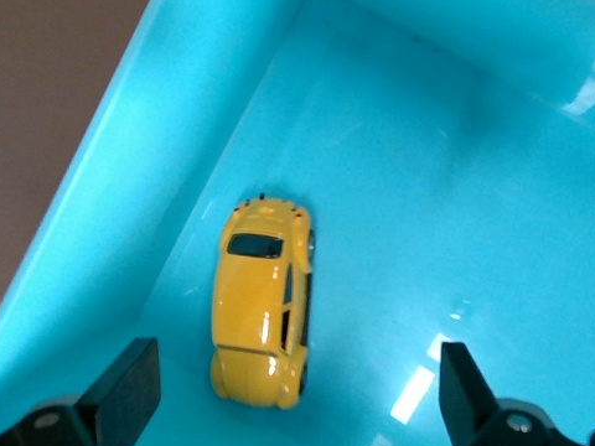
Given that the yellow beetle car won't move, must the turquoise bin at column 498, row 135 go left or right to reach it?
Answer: left
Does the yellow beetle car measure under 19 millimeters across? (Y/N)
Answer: N.
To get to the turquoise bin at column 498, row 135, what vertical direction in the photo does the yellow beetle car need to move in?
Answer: up
